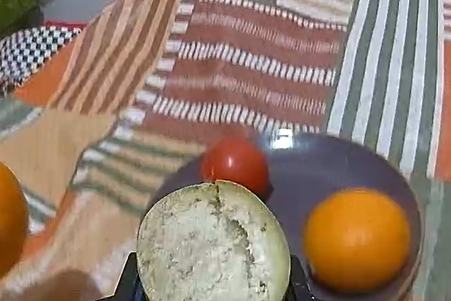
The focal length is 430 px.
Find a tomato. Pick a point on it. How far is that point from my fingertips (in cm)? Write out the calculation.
Where the fingertips would meet: at (212, 282), depth ≈ 12.9 cm
Tomato: at (235, 160), depth ≈ 29.9 cm
Ahead = object depth - fingertip depth = 29.9 - 12.9 = 17.0 cm
Right of the fingertips ≈ 1.7 cm
Down from the fingertips ≈ -4.0 cm
Total distance = √(ahead² + right² + down²) = √(17.0² + 1.7² + (-4.0)²) = 17.5 cm
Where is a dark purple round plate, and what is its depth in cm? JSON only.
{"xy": [308, 166], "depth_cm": 32.4}
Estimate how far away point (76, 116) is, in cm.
45.3
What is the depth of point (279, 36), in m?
0.436
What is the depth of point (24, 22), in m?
1.522
